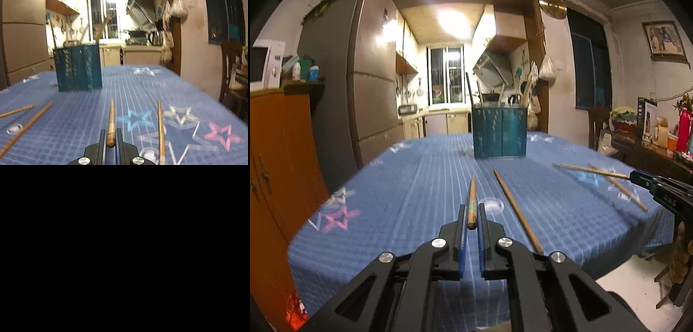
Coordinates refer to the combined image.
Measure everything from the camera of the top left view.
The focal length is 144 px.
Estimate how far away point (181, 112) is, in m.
0.260
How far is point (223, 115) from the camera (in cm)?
22.4
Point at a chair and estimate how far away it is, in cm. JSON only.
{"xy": [229, 66], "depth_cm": 121.0}
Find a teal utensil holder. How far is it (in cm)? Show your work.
Position in the image: (78, 67)
Edges: (75, 45), (80, 91)
Size in pixels = √((80 - 75)² + (91 - 45)²) = 46 px
Real size ≈ 13.5 cm
Depth = focal length · real size / size in pixels = 144 · 13.5 / 46 = 42.3 cm
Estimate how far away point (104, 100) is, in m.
0.351
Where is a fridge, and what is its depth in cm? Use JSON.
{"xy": [24, 12], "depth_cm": 82.9}
